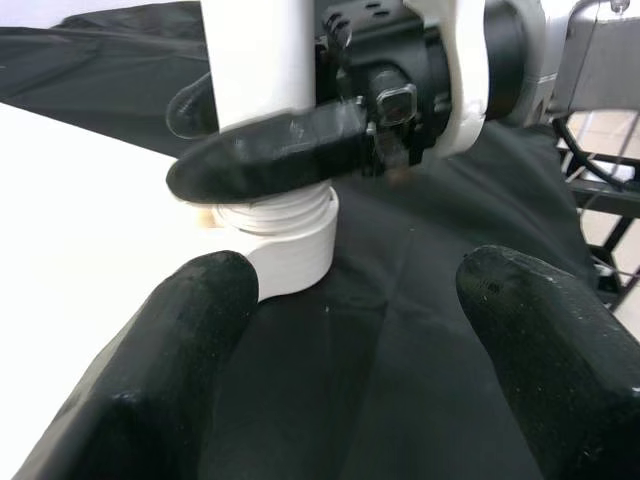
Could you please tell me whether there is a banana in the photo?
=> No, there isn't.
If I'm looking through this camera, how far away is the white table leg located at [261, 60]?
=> 12.6 centimetres
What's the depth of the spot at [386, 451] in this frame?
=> 13.7 centimetres
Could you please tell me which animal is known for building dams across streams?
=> Beavers are known for building dams across streams.
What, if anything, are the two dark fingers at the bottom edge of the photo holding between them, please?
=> Nothing
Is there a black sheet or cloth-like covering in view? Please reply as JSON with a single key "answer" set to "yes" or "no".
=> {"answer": "yes"}
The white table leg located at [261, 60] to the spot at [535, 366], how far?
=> 11.1 centimetres
